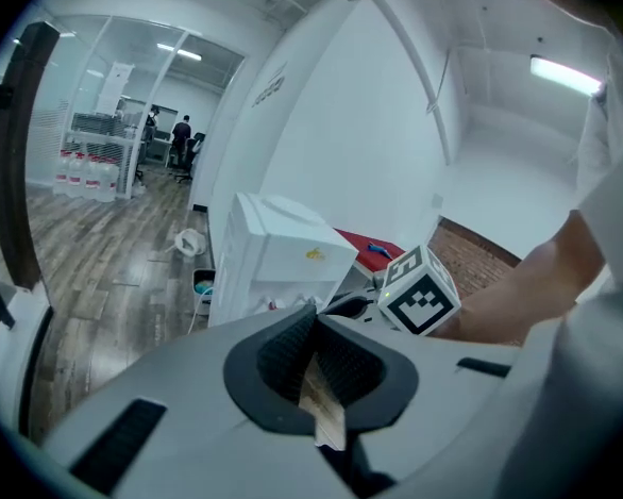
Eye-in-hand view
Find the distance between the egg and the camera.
Not in view
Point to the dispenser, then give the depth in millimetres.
x=282, y=255, 296 millimetres
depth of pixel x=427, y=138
About 1119 millimetres
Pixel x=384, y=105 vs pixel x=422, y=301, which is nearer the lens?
Pixel x=422, y=301
